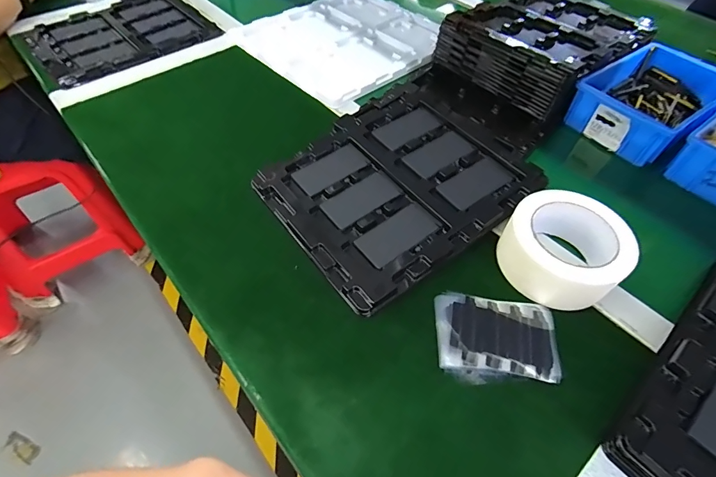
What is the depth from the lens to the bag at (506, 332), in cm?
35.2
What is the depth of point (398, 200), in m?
0.446
